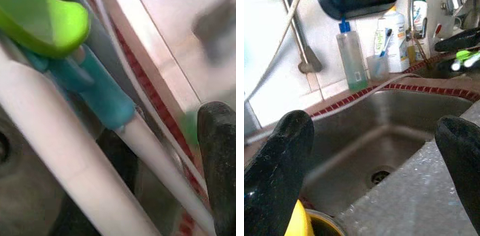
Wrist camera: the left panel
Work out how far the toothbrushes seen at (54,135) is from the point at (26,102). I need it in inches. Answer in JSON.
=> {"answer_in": 0.4}
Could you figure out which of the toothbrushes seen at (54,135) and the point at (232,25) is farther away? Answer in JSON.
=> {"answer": "point at (232,25)"}
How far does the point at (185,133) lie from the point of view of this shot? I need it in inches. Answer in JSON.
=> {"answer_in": 17.4}
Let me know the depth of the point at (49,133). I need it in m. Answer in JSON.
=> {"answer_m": 0.067}
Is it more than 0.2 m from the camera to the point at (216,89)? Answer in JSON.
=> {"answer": true}
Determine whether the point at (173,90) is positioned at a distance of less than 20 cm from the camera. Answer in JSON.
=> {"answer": false}
